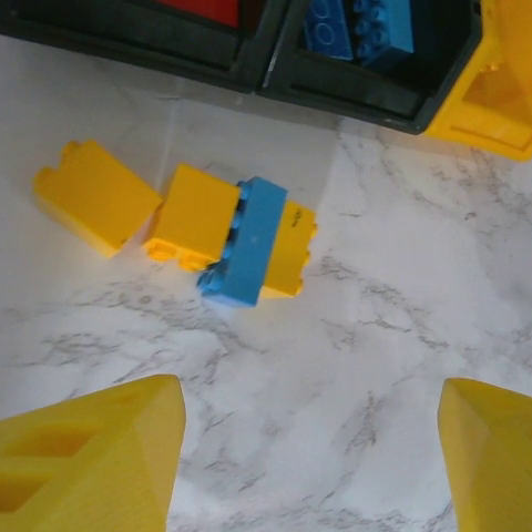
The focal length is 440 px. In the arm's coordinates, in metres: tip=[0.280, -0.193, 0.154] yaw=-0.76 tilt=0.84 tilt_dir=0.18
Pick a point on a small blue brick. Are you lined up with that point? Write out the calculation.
Small blue brick: at (327, 38)
Where the gripper would land if lowered vertically: (155, 353)
Error right in the picture ≈ 0.082 m
Error up in the picture ≈ 0.183 m
Picture right, in the arm's axes = (cos(yaw), sin(yaw)) = (cos(-0.76), sin(-0.76)) = (0.725, -0.689)
Picture up, in the arm's axes = (-sin(yaw), cos(yaw)) = (0.689, 0.725)
Move = error right * picture right + error up * picture up = 0.082 * (0.725, -0.689) + 0.183 * (0.689, 0.725) = (0.186, 0.076) m
Goal = tip + move = (0.280, -0.193) + (0.186, 0.076) = (0.466, -0.117) m
Length of the move = sqrt(0.186^2 + 0.076^2) = 0.201 m
Lined up (within 0.02 m)? 0.201 >= 0.02, so no
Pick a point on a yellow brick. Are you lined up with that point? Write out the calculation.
Yellow brick: at (91, 194)
Where the gripper would land if lowered vertically: (155, 353)
Error right in the picture ≈ -0.036 m
Error up in the picture ≈ 0.067 m
Picture right, in the arm's axes = (cos(yaw), sin(yaw)) = (cos(-0.76), sin(-0.76)) = (0.725, -0.689)
Picture up, in the arm's axes = (-sin(yaw), cos(yaw)) = (0.689, 0.725)
Move = error right * picture right + error up * picture up = -0.036 * (0.725, -0.689) + 0.067 * (0.689, 0.725) = (0.020, 0.073) m
Goal = tip + move = (0.280, -0.193) + (0.020, 0.073) = (0.300, -0.120) m
Length of the move = sqrt(0.020^2 + 0.073^2) = 0.076 m
Lined up (within 0.02 m)? 0.076 >= 0.02, so no
